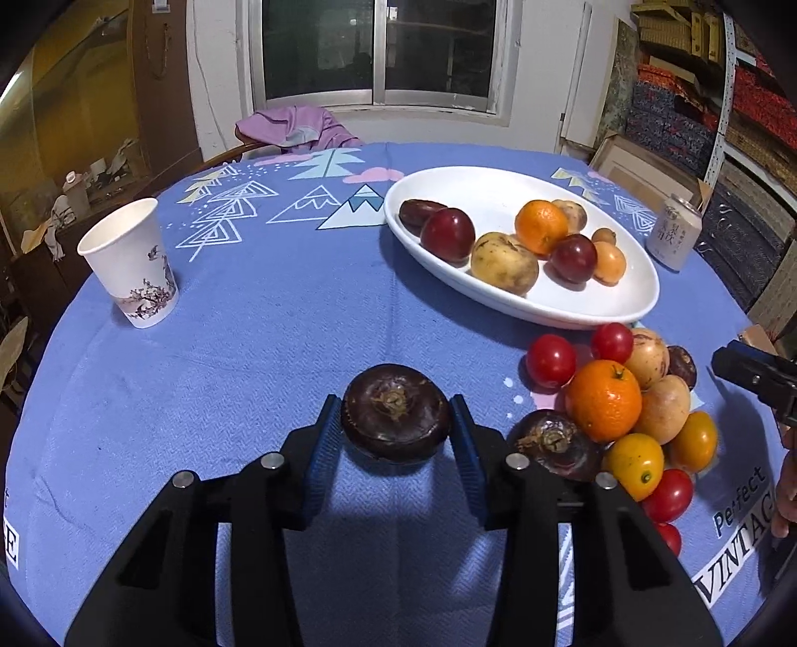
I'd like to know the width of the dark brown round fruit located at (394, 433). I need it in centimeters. 4.1
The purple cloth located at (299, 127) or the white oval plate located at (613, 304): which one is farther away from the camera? purple cloth
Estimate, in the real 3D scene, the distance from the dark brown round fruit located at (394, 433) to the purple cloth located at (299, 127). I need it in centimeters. 103.5
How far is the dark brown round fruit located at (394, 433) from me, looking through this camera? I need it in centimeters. 10.3
